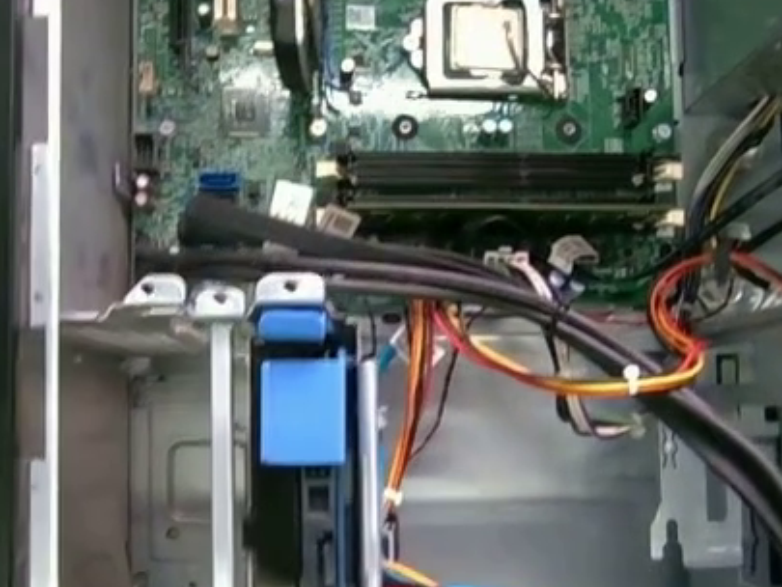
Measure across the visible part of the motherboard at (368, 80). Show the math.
Actual size ~ 24.3 cm
Edge pixels: (136, 80), (672, 80)
Apparent size = 672 - 136 = 536 px
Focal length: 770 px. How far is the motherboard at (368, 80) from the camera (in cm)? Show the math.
Depth = focal length * actual size / apparent size = 770 * 24.3 / 536 = 34.9 cm
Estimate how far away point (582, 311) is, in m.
0.34
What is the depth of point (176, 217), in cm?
33.5
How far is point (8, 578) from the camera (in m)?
0.17
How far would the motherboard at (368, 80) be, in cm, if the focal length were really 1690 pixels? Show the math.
Depth = focal length * actual size / apparent size = 1690 * 24.3 / 536 = 76.6 cm
